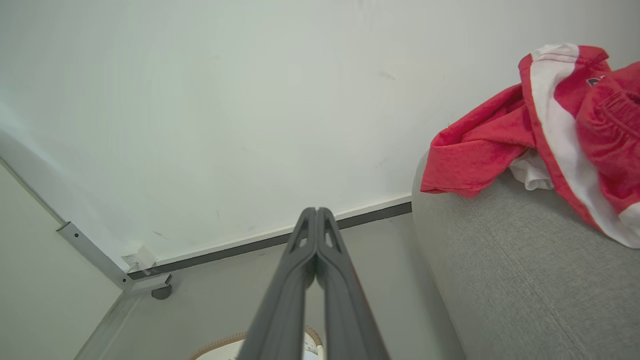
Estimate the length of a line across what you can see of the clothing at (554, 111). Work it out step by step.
Actual size ≈ 13.6 cm
Edge pixels: (534, 189), (573, 44)
Size in pixels = √((573 - 534)² + (189 - 44)²) = 150 px
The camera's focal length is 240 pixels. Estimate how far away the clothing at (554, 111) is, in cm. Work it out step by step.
Distance = focal length × actual size / size in pixels = 240 × 13.6 / 150 = 21.8 cm
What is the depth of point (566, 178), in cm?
20.2
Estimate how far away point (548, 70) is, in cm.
21.3
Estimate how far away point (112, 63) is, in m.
0.585
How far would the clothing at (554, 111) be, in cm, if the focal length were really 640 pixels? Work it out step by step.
Distance = focal length × actual size / size in pixels = 640 × 13.6 / 150 = 58.0 cm
